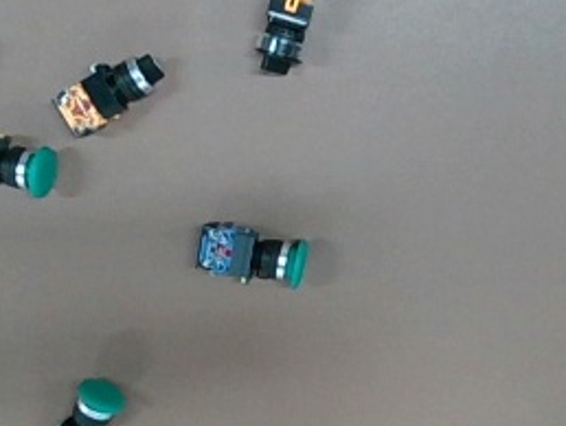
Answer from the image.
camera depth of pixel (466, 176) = 0.63 m
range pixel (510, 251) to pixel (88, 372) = 0.34 m
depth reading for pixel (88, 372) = 0.68 m
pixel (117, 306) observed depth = 0.67 m
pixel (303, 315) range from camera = 0.66 m
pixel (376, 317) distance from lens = 0.65 m
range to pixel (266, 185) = 0.64 m
